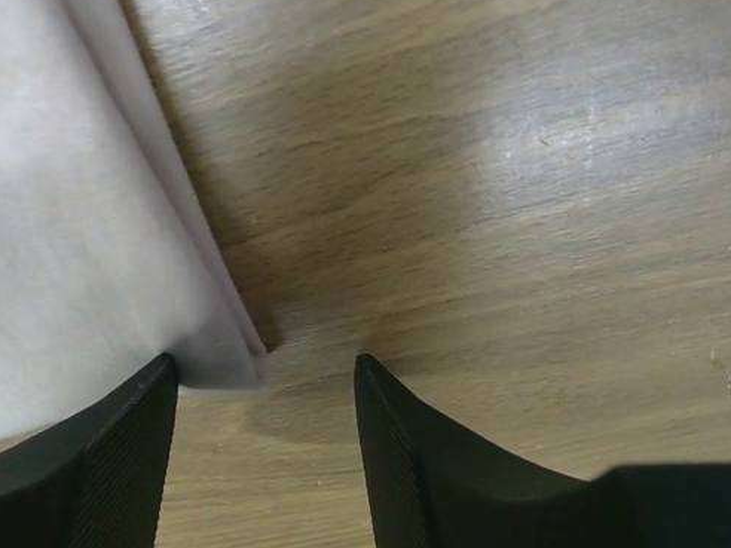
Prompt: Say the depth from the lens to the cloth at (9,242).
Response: roughly 135 mm

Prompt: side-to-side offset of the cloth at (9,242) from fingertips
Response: left 58 mm

